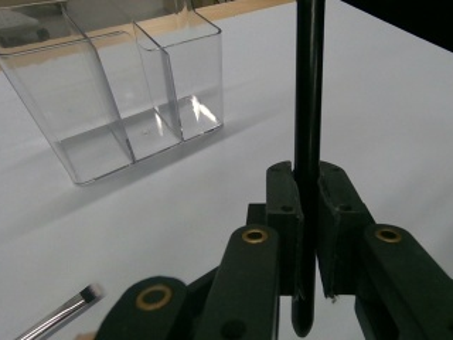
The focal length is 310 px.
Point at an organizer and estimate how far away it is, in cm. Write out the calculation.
Pixel: (112, 68)
Opposite edges: (23, 101), (210, 23)
Apparent size = √((210 − 23)² + (101 − 23)²) = 203 px
Actual size ≈ 12.9 cm
Distance from the camera = focal length × actual size ÷ apparent size = 310 × 12.9 ÷ 203 = 19.7 cm
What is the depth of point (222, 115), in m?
0.272
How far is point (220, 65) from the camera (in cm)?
23.4
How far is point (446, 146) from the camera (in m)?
0.284
